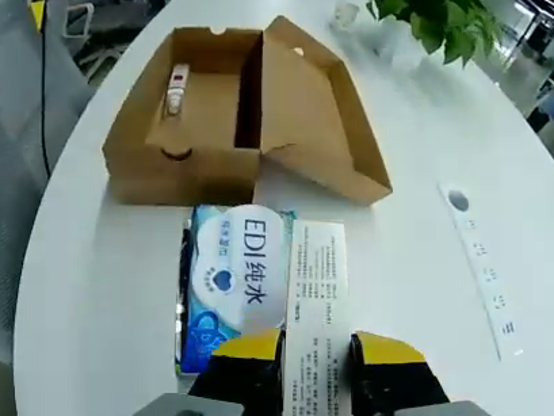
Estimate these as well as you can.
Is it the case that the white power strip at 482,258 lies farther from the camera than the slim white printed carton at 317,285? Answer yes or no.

yes

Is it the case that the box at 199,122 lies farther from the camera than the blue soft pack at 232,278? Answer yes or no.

yes

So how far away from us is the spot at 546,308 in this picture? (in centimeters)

28.5 cm

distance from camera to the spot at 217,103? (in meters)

0.414 m

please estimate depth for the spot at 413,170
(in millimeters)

402 mm

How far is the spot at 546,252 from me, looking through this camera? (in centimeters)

35.0 cm

